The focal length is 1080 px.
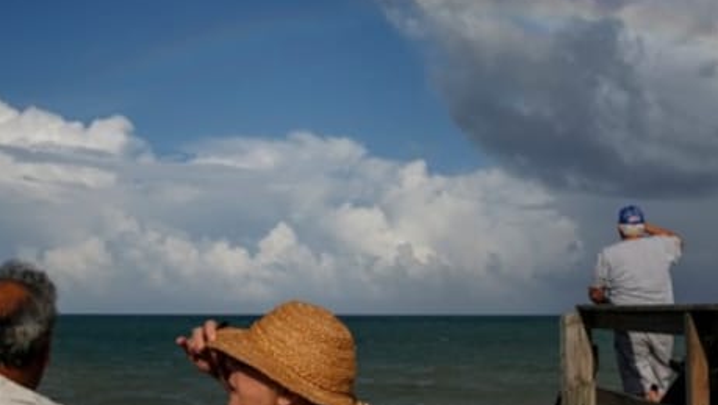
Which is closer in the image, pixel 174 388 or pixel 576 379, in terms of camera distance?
pixel 576 379

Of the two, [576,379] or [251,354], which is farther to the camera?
[576,379]

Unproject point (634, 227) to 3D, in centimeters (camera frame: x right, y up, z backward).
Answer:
(181, -16, -701)

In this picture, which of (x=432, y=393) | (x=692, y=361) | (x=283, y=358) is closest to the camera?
(x=283, y=358)

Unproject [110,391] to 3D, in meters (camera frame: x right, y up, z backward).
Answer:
(-7.81, -5.99, -34.66)

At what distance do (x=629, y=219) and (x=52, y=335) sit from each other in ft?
17.9

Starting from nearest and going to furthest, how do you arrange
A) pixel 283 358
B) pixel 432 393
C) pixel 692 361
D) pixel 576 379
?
pixel 283 358
pixel 692 361
pixel 576 379
pixel 432 393

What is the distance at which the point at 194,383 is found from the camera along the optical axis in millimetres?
37069

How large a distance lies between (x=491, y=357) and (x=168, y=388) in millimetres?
21697

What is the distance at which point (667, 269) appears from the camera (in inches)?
276

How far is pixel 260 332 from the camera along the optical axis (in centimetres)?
215

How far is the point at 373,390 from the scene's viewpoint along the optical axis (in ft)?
114

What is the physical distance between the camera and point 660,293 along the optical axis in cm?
692

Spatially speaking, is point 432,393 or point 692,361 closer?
point 692,361

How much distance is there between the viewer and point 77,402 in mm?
31359

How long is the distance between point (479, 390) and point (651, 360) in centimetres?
2833

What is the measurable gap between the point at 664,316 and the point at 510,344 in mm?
61402

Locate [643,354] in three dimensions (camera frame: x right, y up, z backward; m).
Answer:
(1.84, -0.98, -6.85)

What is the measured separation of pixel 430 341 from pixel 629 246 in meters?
62.8

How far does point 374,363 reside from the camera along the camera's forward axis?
4812cm

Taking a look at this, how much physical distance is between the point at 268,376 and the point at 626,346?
17.1 ft

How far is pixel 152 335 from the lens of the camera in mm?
79008

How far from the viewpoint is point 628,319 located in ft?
19.0
